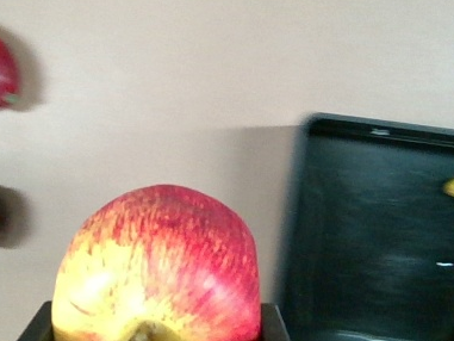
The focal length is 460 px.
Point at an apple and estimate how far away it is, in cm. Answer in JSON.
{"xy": [156, 304], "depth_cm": 12.9}
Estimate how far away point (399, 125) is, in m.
0.362
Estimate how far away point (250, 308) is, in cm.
13.8
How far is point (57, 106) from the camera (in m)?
0.443
